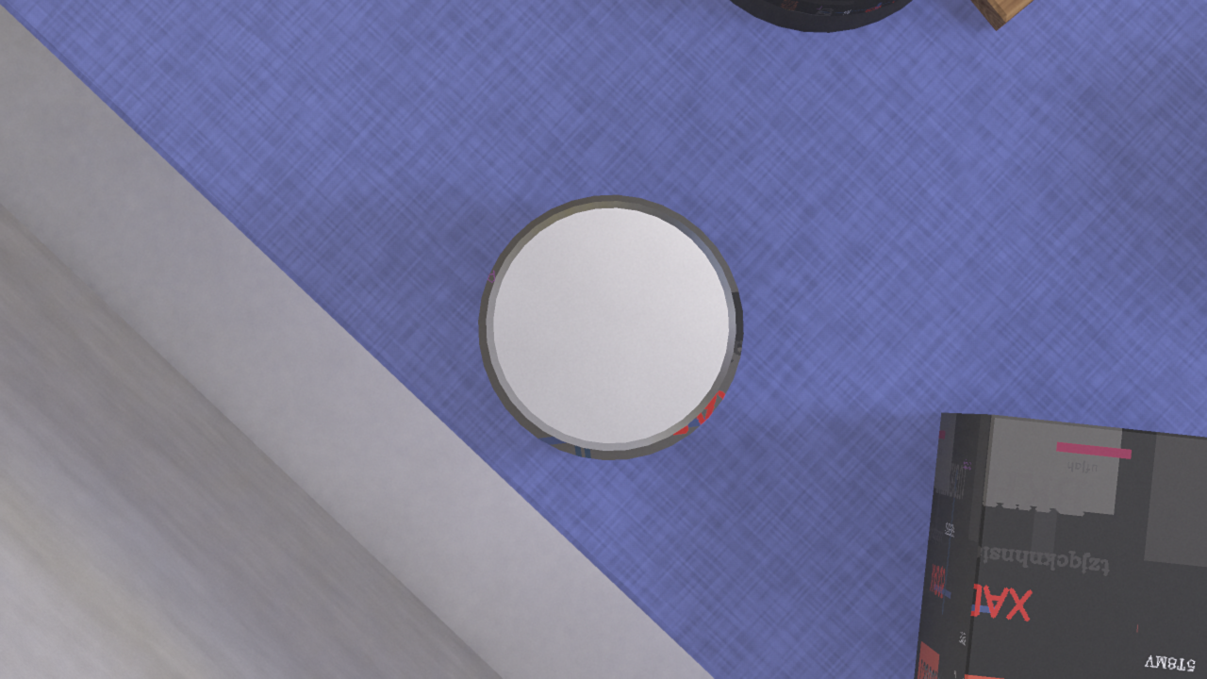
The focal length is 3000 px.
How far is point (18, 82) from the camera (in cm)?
165.0
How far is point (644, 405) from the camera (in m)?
0.791
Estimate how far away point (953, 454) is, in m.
0.857
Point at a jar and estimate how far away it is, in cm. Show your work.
Position in the image: (610, 327)
Edges: (478, 327), (743, 327)
Size in the image = 743 − 478 = 265 px
Real size ≈ 7.1 cm
Depth = focal length × real size / size in the image = 3000 × 7.1 / 265 = 80.4 cm
